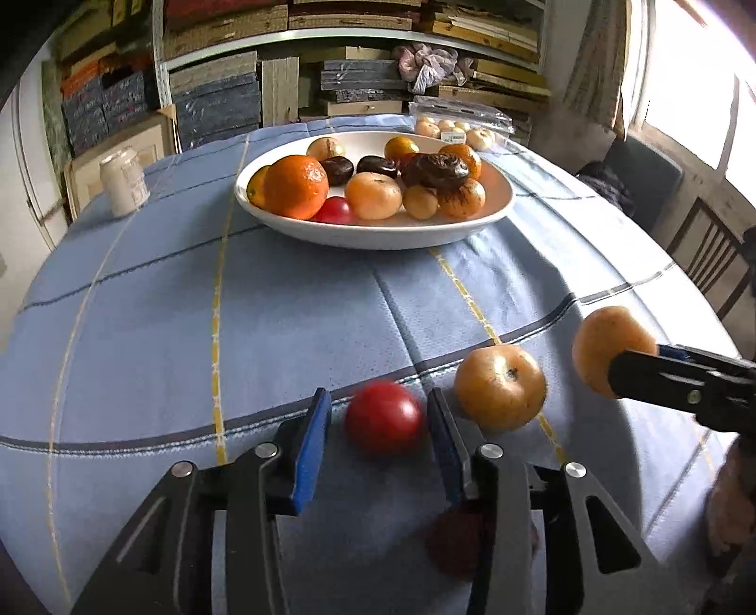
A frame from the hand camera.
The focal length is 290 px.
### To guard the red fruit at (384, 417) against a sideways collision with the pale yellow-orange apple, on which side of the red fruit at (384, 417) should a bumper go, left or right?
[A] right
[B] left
[A] right

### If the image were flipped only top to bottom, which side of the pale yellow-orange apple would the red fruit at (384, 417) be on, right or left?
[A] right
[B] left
[B] left

